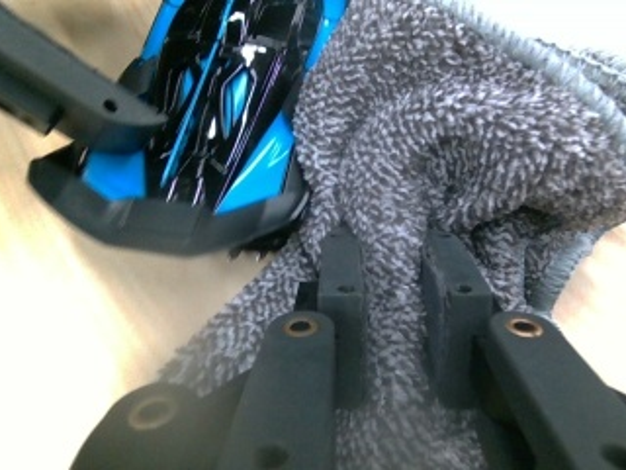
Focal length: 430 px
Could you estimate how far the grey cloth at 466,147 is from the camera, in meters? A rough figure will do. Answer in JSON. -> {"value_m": 0.08}
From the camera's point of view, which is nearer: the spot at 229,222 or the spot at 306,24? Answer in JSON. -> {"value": "spot at 229,222"}
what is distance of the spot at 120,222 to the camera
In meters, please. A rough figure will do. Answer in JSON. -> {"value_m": 0.10}
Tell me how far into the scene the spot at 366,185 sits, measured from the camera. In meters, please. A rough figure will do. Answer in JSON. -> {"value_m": 0.08}
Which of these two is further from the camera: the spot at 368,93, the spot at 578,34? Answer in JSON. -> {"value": "spot at 578,34"}
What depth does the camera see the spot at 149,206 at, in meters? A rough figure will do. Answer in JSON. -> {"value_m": 0.10}
